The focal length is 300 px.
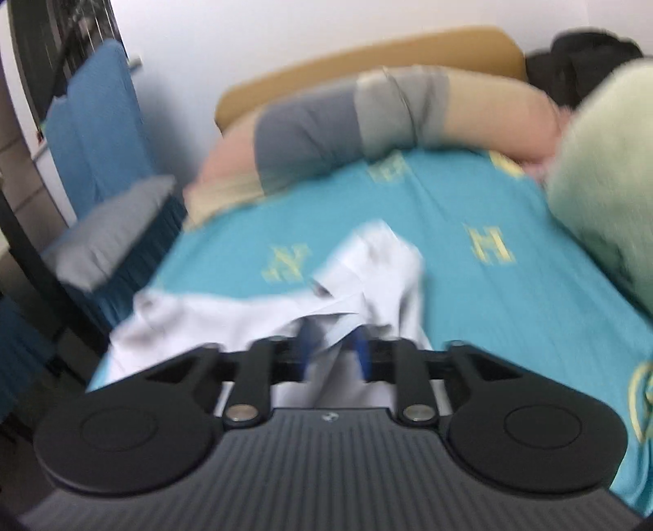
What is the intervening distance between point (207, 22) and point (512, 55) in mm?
794

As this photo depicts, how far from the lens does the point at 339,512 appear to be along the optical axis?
3.3 cm

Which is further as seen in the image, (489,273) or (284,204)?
(284,204)

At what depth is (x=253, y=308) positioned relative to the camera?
187mm

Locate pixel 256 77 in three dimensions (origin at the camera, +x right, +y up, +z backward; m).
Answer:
(-0.202, 0.484, -0.703)

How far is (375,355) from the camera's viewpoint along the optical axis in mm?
92

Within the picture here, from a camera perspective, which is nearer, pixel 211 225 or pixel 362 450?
pixel 362 450

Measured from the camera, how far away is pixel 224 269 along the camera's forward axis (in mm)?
314

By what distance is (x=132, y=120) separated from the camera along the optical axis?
2.008 feet

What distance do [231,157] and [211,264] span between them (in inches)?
6.89

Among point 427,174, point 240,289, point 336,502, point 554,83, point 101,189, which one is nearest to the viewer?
point 336,502

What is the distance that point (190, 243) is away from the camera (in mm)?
387

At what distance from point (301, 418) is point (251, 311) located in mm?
136

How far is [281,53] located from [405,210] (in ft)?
2.06

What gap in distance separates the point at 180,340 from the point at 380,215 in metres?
0.23

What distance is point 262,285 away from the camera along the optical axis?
27.7cm

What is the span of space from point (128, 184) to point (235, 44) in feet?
1.65

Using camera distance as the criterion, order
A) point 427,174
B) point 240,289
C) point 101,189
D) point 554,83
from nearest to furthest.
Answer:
point 240,289, point 427,174, point 554,83, point 101,189

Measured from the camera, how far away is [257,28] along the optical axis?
614 mm

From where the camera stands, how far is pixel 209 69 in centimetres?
69.8

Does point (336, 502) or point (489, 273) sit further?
point (489, 273)

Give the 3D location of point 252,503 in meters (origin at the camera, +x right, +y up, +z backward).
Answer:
(-0.012, -0.038, -0.034)

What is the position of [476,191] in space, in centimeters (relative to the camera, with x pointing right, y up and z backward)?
(16.0, 7.1, -30.3)
